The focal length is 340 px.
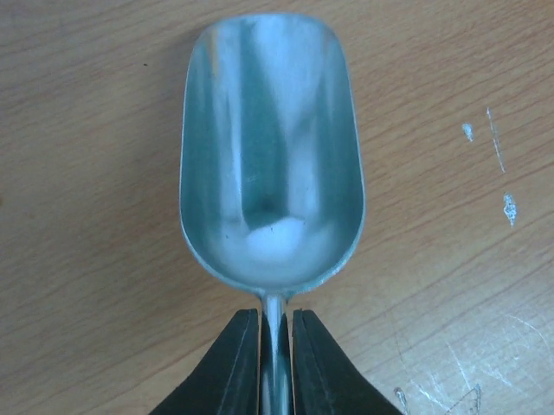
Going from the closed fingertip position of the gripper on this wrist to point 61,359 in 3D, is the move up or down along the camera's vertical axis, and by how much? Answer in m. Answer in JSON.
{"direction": "down", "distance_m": 0.024}

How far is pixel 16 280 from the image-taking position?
133 millimetres

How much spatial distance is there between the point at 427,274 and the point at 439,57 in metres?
0.099

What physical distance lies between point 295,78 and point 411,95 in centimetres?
6.0

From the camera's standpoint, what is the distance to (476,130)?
0.151 m

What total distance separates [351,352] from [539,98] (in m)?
0.143

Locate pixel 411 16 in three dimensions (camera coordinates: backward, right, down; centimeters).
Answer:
(-15.5, 6.4, -8.9)

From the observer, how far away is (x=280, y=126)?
0.125m

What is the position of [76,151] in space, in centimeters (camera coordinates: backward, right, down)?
(-14.0, -8.2, -2.4)

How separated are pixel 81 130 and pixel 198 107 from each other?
5.8 centimetres

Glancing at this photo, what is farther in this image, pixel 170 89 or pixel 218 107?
pixel 170 89

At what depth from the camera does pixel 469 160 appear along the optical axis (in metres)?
0.149

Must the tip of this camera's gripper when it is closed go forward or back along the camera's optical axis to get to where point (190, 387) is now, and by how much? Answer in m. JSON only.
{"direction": "back", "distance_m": 0.039}

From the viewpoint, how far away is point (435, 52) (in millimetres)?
154

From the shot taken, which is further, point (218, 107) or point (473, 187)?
point (473, 187)

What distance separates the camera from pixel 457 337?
0.459 feet

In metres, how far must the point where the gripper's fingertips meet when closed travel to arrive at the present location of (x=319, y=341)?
0.027

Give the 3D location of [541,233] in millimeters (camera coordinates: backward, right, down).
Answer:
(-147, 118, 10)

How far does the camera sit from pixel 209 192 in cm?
11.5

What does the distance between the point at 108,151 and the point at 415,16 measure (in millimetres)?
151

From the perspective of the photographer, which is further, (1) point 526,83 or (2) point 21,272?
(1) point 526,83

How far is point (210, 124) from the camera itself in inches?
4.71

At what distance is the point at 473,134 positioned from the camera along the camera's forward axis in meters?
0.150

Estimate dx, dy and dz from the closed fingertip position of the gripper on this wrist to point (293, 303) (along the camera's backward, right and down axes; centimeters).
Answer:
(-4.3, 0.7, 0.4)

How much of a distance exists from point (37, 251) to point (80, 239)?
0.69 inches
